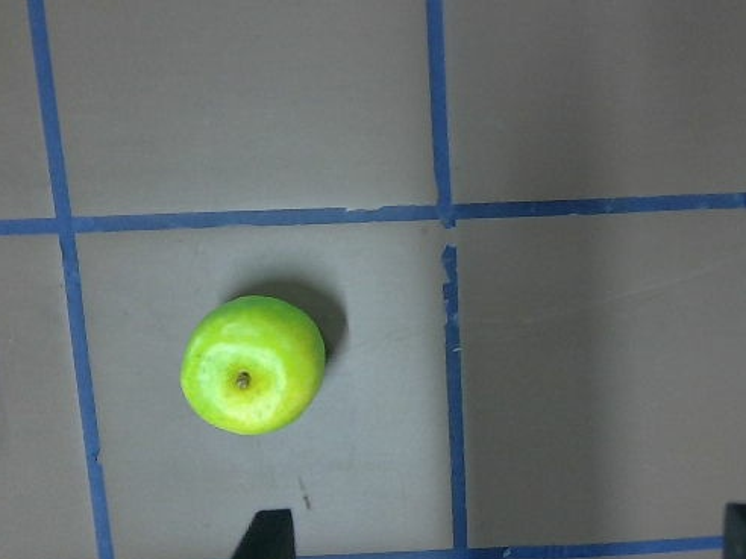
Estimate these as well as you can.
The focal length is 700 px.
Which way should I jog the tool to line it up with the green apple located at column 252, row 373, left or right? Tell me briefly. Left!
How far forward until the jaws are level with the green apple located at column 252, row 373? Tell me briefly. Roughly 230 millimetres ahead of the tips.
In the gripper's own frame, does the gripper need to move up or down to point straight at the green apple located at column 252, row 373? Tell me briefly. Go down.
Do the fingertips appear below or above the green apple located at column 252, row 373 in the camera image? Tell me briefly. The fingertips appear below the green apple located at column 252, row 373 in the camera image.
